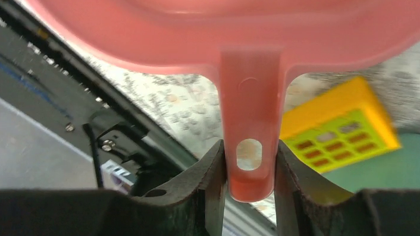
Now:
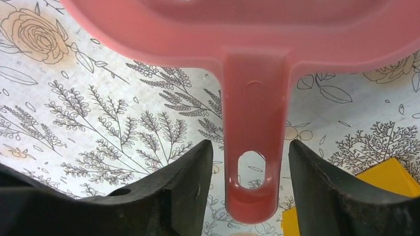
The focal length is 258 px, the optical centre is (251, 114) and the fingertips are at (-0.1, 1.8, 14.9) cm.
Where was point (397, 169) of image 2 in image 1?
[361, 88]
